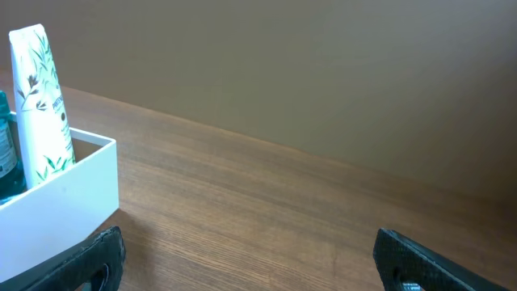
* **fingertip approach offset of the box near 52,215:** 11.6cm
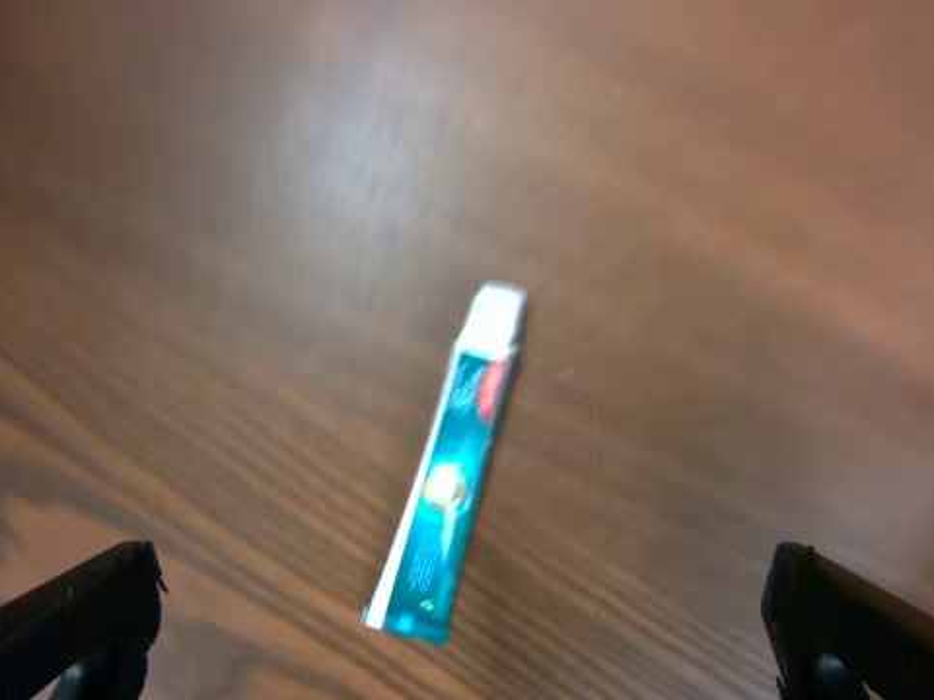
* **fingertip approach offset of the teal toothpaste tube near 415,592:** 11.1cm
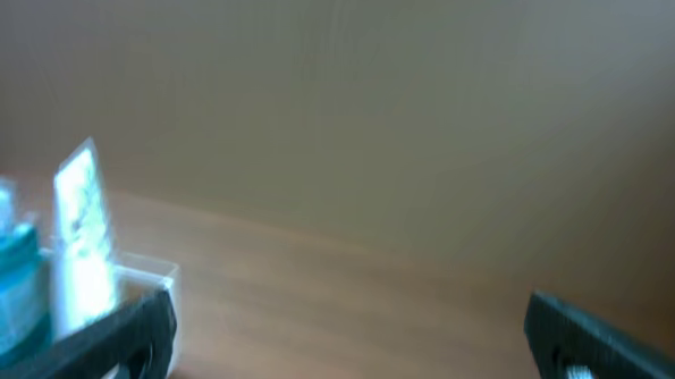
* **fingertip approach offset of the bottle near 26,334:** 15.4cm
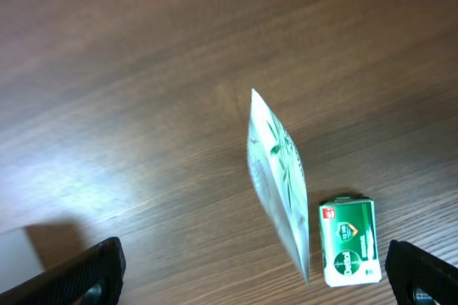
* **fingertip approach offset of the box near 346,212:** 16.4cm
